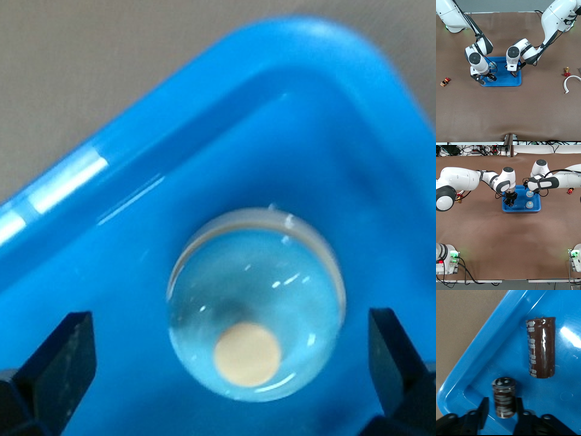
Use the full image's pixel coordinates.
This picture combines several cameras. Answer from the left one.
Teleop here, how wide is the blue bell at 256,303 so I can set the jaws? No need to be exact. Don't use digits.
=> Two inches
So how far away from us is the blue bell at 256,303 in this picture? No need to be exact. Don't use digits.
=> Five inches
